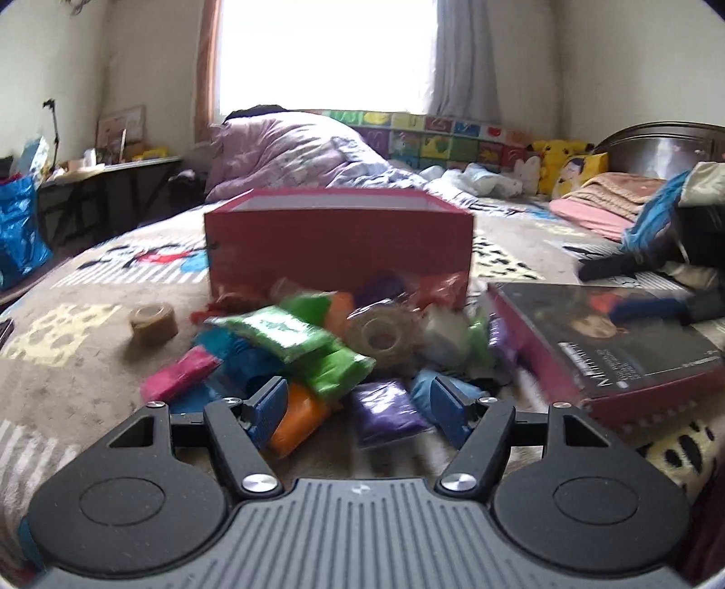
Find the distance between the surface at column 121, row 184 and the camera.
around 1600 mm
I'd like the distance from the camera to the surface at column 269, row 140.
around 1234 mm
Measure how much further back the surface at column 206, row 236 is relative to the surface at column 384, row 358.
around 75 mm
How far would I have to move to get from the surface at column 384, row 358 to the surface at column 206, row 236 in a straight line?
around 213 mm
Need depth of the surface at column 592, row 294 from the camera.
around 336 mm
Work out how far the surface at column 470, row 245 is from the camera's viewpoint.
around 326 mm
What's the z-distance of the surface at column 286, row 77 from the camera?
around 1551 mm
